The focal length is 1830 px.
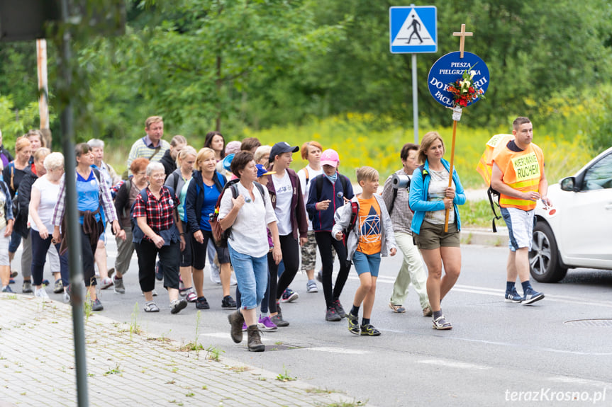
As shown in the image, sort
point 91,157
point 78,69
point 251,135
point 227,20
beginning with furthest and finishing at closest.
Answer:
point 251,135
point 227,20
point 91,157
point 78,69

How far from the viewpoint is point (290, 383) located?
12.4 meters

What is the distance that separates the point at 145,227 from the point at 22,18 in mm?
10898

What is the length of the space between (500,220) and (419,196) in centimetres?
1600

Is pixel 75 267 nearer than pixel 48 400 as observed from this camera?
Yes

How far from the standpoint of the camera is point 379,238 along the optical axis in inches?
655

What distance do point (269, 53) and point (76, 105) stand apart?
32.2m

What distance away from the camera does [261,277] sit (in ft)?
51.8

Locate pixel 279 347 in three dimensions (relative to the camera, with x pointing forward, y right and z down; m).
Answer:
(15.84, -0.23, 1.24)

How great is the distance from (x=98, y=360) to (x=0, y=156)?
11.8 meters

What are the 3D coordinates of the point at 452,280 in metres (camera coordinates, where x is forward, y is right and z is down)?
(17.22, 1.37, 0.73)

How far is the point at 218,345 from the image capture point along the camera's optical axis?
634 inches

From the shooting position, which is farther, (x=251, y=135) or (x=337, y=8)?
(x=251, y=135)

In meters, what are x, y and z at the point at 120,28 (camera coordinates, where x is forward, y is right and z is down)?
(7.95, -0.81, -0.76)

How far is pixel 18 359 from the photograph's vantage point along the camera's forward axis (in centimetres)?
1446

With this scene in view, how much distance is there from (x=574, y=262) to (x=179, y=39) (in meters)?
20.3

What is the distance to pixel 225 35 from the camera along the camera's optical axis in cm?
3959

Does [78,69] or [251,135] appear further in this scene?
[251,135]

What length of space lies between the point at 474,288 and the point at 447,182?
4654mm

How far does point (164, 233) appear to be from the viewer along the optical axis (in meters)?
19.5

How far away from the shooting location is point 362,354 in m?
15.1

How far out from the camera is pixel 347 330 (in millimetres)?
17469

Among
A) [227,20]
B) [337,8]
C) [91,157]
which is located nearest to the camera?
[91,157]
